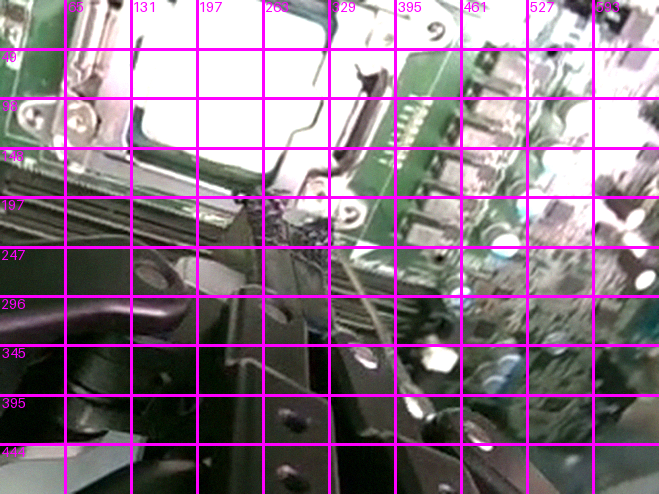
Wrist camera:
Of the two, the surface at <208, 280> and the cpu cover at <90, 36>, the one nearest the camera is the surface at <208, 280>.
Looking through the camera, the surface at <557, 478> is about 28.5 centimeters away.
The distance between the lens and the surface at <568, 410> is 29.1 centimeters.
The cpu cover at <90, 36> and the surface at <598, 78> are 13.5 centimeters apart.
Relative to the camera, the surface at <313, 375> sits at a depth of 12.1 centimeters.
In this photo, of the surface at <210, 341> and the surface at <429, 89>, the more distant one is the surface at <429, 89>.
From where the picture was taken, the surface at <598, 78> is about 23.4 centimeters away.
